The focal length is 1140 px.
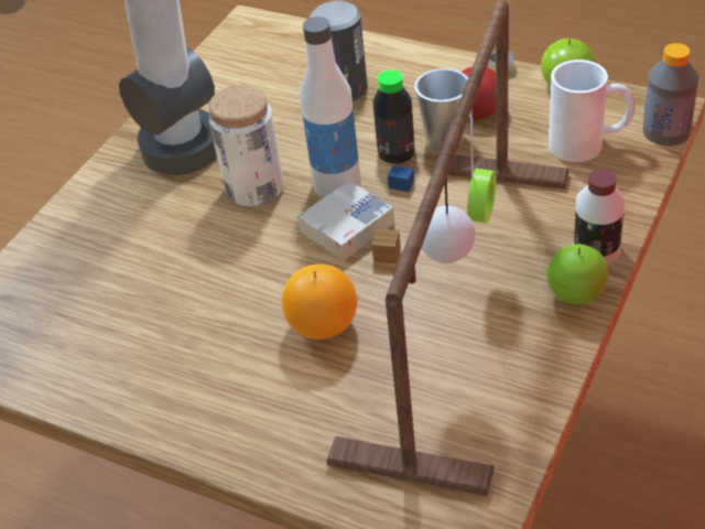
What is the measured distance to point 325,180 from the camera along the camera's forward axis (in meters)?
1.38

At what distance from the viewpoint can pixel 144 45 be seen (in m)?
1.34

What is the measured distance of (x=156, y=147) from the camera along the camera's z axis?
145.0 cm

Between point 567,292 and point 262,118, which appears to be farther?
point 262,118

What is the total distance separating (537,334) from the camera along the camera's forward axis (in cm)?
121.7

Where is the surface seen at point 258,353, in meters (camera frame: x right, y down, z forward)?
(-0.101, 0.096, 1.235)

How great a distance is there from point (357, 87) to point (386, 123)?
14.6 cm

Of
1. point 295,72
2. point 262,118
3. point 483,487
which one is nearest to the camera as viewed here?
point 483,487

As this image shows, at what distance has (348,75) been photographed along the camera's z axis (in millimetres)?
1504

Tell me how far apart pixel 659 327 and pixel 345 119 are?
3.005 feet

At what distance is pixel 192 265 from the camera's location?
1.34 meters

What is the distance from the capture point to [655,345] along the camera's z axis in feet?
6.48

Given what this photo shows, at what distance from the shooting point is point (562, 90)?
134.5 centimetres

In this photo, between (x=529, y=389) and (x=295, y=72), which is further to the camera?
(x=295, y=72)

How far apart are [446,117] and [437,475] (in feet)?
1.62

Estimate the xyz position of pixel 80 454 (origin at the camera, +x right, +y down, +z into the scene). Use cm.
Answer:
(-45.4, 31.8, 192.5)

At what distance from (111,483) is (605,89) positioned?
1.04m
